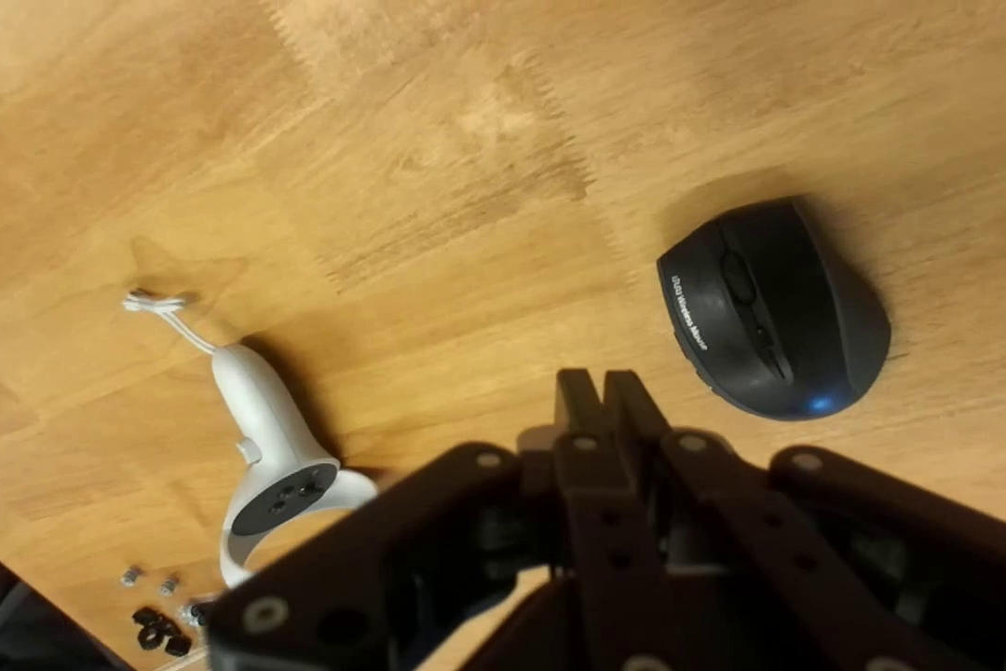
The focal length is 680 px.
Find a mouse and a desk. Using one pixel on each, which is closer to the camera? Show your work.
Mouse: pixel (780, 313), depth ~ 24.4 cm
Desk: pixel (429, 168), depth ~ 28.2 cm
Depths: 24.4 < 28.2
Closer to the camera: mouse
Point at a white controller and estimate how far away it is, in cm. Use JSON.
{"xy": [270, 418], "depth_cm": 35.6}
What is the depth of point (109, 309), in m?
0.383
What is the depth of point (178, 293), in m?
0.361
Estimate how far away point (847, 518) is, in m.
0.110
